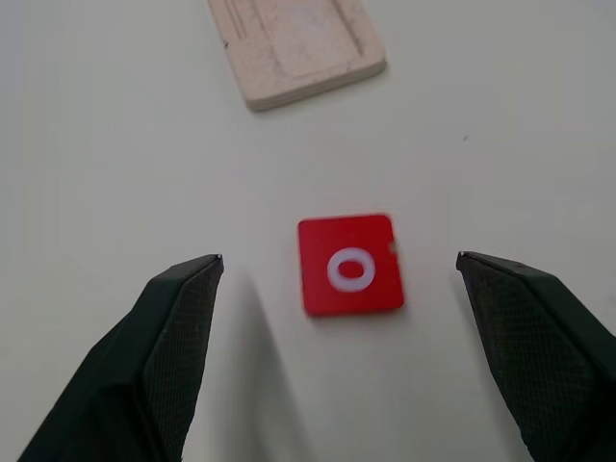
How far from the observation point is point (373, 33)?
163mm

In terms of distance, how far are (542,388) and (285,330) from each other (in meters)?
0.072

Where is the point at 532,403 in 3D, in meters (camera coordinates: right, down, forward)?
(0.042, 0.032, 0.069)

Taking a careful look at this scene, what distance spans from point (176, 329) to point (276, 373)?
0.182 feet

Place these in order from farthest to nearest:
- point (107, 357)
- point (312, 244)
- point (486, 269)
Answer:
point (312, 244) → point (486, 269) → point (107, 357)

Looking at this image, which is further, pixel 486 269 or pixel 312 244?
pixel 312 244

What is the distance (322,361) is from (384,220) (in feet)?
0.161

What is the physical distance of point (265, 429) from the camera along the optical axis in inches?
4.33

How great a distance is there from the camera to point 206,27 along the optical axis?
17.2 cm

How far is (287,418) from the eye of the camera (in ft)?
0.365

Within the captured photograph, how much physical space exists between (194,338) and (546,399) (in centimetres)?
6.7

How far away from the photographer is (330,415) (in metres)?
0.111

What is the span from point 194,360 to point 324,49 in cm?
13.6

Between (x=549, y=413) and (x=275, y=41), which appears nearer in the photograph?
(x=549, y=413)

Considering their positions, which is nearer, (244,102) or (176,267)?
(176,267)

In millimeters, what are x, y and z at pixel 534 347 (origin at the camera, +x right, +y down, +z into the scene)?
(43, 22, 70)

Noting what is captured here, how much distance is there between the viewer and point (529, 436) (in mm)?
69

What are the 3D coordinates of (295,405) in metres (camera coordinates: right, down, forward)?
(-0.002, 0.052, 0.113)

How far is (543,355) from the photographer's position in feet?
0.221

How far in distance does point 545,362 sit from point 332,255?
0.066 metres

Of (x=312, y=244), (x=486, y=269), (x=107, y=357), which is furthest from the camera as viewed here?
(x=312, y=244)

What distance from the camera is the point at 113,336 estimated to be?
0.063m

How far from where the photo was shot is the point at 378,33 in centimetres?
16.6
